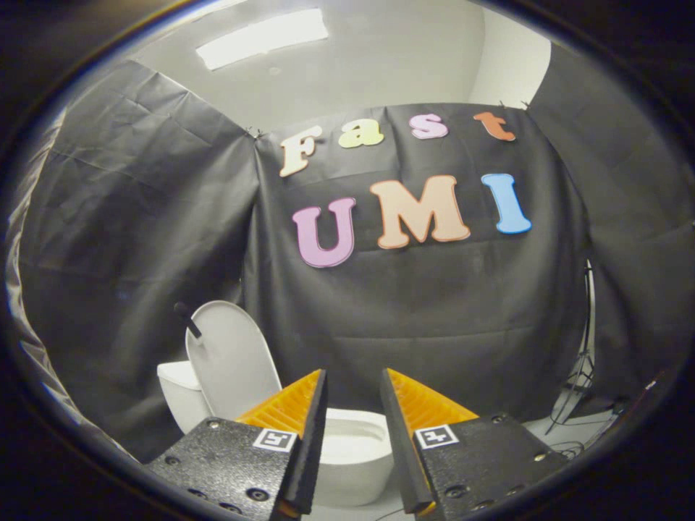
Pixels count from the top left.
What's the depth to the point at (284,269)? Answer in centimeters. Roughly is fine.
Roughly 85 cm from the viewpoint.
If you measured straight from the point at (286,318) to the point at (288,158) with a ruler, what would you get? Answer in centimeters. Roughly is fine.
That's roughly 86 cm.
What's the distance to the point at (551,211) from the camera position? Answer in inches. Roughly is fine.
The depth is 24 in.
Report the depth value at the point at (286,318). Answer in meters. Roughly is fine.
The point at (286,318) sits about 0.79 m away.
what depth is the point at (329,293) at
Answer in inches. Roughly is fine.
30 in, roughly.
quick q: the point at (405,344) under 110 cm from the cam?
Yes.
